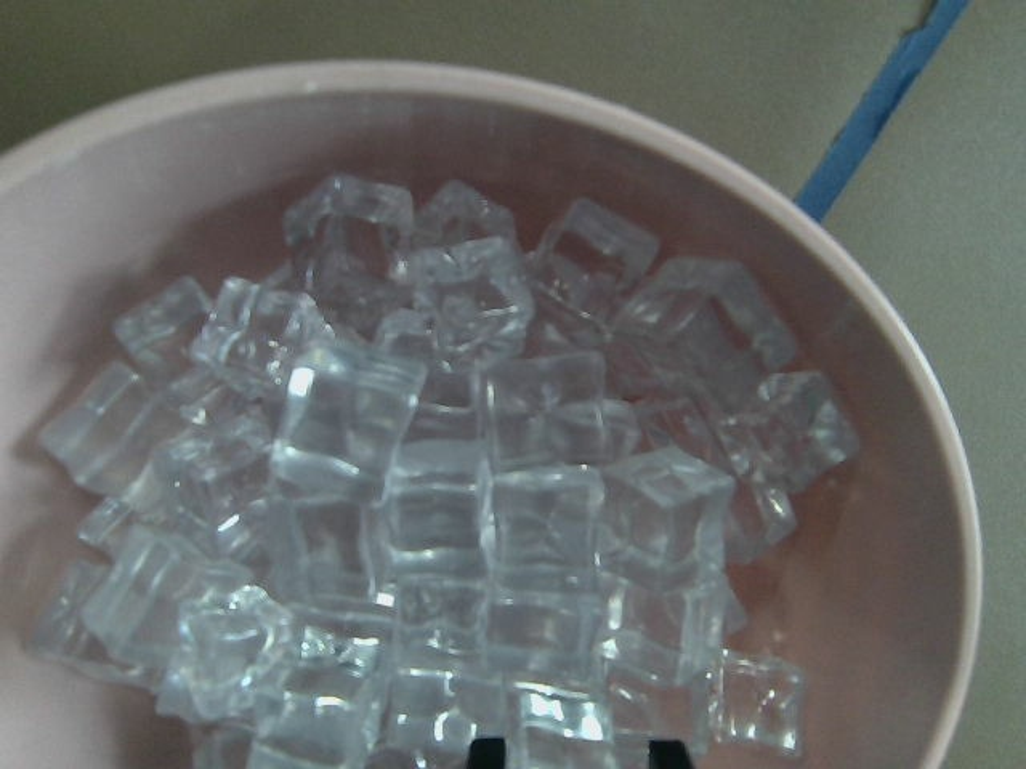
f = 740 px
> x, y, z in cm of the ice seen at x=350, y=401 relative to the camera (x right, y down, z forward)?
(-3.1, 0.4, 14.1)
